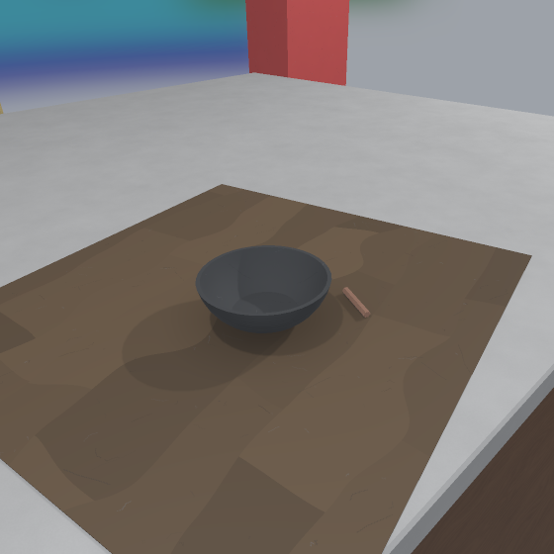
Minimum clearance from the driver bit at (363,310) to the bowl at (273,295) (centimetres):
3 cm
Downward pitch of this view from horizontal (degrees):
31 degrees
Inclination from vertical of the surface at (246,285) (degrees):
48 degrees
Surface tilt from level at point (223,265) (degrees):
70 degrees
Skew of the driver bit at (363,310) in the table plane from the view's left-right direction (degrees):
71 degrees
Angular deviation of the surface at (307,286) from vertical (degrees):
39 degrees
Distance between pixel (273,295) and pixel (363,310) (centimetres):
7 cm
